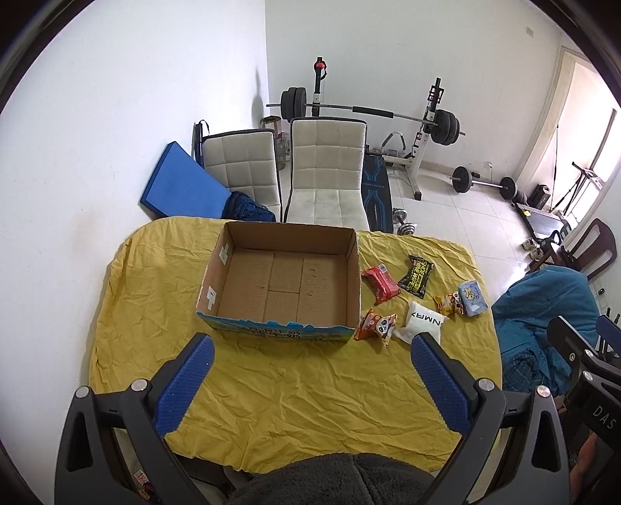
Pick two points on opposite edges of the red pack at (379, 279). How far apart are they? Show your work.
Physical size ≈ 9.4 cm
Opposite edges: (373, 266), (388, 299)
Size in pixels = sqrt((388 - 373)^2 + (299 - 266)^2) = 36 px
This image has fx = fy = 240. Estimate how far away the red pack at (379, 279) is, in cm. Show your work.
Depth = focal length * physical size / size in pixels = 240 * 9.4 / 36 = 62.7 cm
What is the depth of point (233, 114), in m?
1.28
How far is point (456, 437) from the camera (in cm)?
37.7
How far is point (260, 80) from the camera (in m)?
1.57
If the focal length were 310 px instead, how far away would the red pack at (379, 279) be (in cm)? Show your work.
Depth = focal length * physical size / size in pixels = 310 * 9.4 / 36 = 80.9 cm
